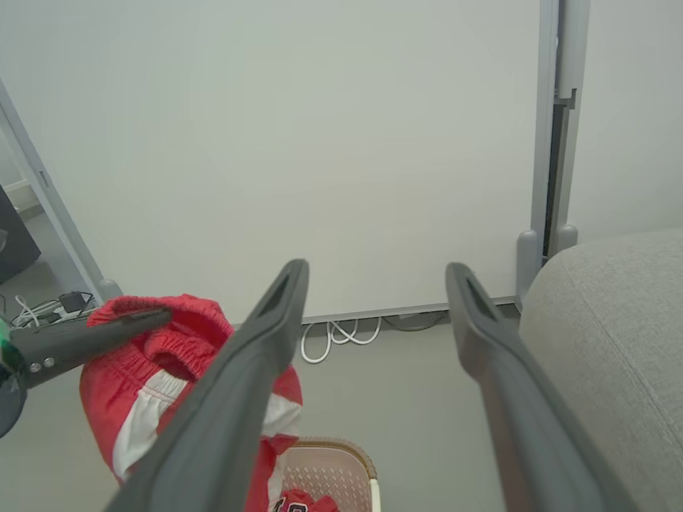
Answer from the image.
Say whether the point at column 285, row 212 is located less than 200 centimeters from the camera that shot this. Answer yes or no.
Yes.
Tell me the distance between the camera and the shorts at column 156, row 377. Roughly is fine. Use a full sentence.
The z-distance from the camera to the shorts at column 156, row 377 is 21 centimeters.
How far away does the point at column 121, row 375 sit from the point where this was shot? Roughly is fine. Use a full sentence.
The range from the camera to the point at column 121, row 375 is 21 centimeters.
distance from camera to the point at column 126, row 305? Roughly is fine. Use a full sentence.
From the viewpoint of this photo, the point at column 126, row 305 is 22 centimeters away.
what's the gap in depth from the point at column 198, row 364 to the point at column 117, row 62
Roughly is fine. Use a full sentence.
The point at column 117, row 62 sits deeper in the scene than the point at column 198, row 364, by 39 centimeters.
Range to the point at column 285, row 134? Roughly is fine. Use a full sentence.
Relative to the camera, the point at column 285, row 134 sits at a depth of 64 centimeters.
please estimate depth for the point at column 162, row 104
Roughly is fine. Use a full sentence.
The point at column 162, row 104 appears at a camera distance of 64 centimeters.
